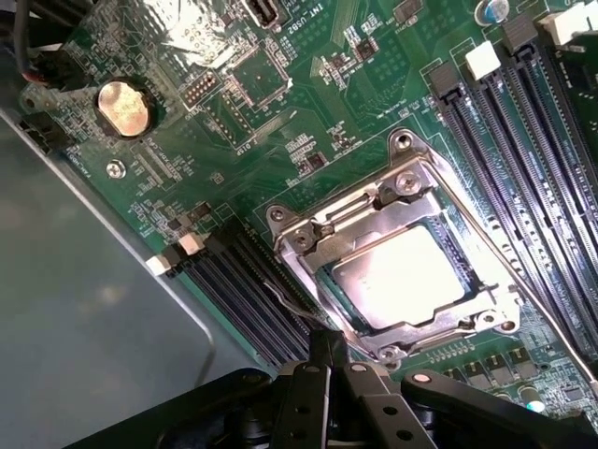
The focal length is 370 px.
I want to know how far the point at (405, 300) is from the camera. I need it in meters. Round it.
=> 0.15
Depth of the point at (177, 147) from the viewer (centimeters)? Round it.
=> 14
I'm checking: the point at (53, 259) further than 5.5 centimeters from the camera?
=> Yes
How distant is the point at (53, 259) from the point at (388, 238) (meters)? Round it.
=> 0.12
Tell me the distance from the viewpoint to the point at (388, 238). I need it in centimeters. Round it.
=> 14
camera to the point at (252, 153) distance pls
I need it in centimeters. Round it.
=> 14
